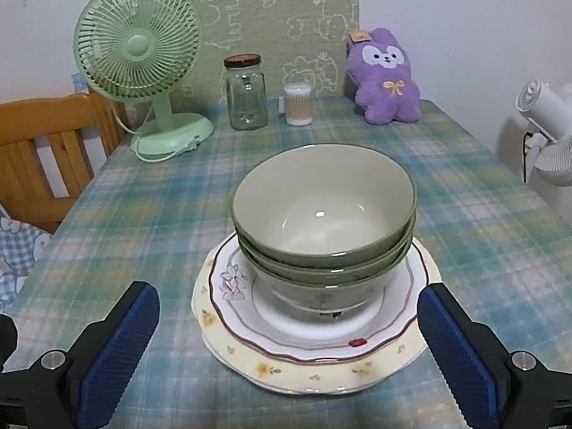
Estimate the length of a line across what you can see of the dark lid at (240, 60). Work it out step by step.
Real size: about 7.0 cm
Edges: (223, 63), (261, 58)
Size in the image = sqrt((261 - 223)^2 + (63 - 58)^2) = 38 px
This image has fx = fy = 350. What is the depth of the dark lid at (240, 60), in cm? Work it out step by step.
Distance from the camera = focal length * real size / size in the image = 350 * 7.0 / 38 = 64.5 cm
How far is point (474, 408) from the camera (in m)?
0.067
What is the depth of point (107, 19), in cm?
44.5
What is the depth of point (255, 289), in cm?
29.4
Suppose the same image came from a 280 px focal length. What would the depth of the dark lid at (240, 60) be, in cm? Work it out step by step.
Distance from the camera = focal length * real size / size in the image = 280 * 7.0 / 38 = 51.6 cm
